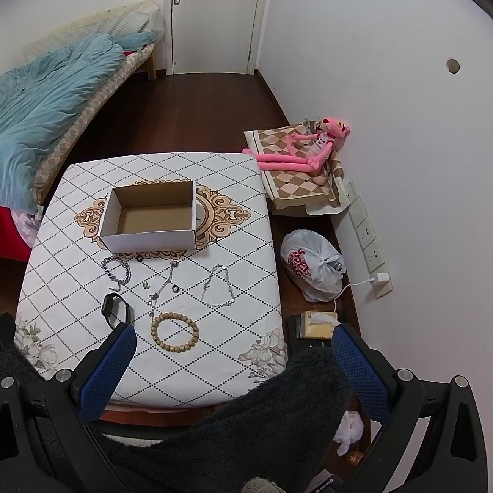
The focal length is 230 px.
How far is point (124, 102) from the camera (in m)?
1.542
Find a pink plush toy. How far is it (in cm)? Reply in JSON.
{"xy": [322, 153], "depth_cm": 78.7}
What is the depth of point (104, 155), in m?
1.207
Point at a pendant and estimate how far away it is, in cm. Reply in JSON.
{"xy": [162, 288], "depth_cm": 41.7}
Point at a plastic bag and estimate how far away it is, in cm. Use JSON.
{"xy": [314, 266], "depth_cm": 77.1}
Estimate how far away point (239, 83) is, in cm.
182.2
